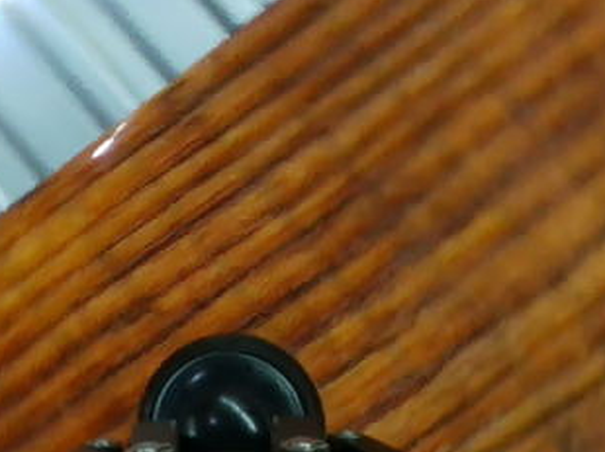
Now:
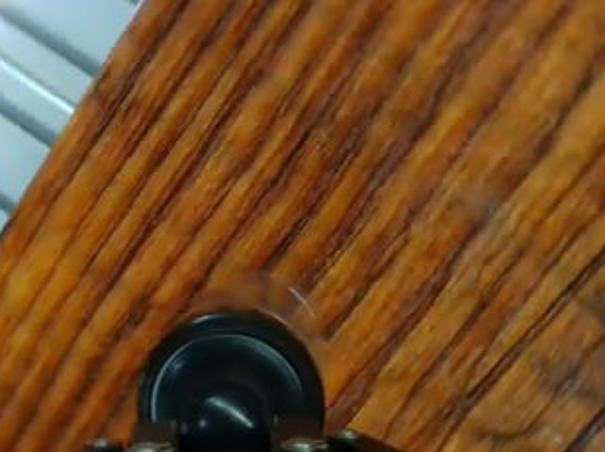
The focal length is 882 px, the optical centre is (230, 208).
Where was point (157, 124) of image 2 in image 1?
[213, 145]
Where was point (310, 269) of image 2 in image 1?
[315, 322]
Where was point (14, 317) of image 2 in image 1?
[9, 279]
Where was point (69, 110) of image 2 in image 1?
[130, 102]
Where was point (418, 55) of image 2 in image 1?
[469, 162]
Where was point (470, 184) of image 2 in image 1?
[484, 292]
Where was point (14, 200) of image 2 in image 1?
[50, 168]
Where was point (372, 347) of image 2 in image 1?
[349, 413]
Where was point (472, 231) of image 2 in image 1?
[474, 335]
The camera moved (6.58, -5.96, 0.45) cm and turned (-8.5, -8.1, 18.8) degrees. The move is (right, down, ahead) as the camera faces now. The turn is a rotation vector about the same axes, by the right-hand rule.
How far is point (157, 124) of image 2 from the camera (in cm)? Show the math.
Match in image 1: (213, 145)
Lens distortion: small
With the camera's turn undone = (213, 145) rotated by (8.5, 8.1, -18.8) degrees = (295, 1)
Shift in x = 295 - 157 = 138 px
Pixels from centre = 295 - 230 = 65 px
Depth = (focal length · move right - pixels from centre · move ahead) / shift = (882 · 6.58 - 65 · 0.45) / 138 = (5803.56 - 29.25) / 138 = 5774.31 / 138 = 41.8 cm
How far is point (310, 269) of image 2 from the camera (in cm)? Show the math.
Match in image 1: (315, 322)
Lens distortion: small
With the camera's turn undone = (315, 322) rotated by (8.5, 8.1, -18.8) degrees = (452, 139)
Shift in x = 452 - 310 = 142 px
Pixels from centre = 452 - 230 = 222 px
Depth = (focal length · move right - pixels from centre · move ahead) / shift = (882 · 6.58 - 222 · 0.45) / 142 = (5803.56 - 99.9) / 142 = 5703.66 / 142 = 40.2 cm
